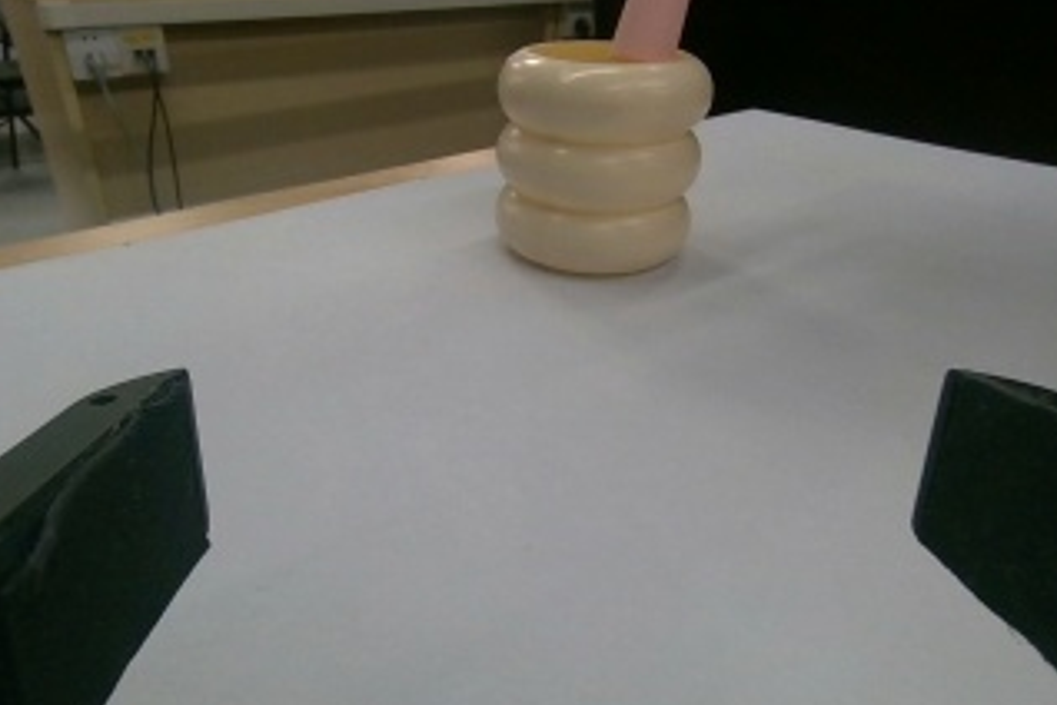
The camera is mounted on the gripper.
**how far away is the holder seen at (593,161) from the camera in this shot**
About 336 millimeters from the camera.

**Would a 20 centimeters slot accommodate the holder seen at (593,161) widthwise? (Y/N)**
Y

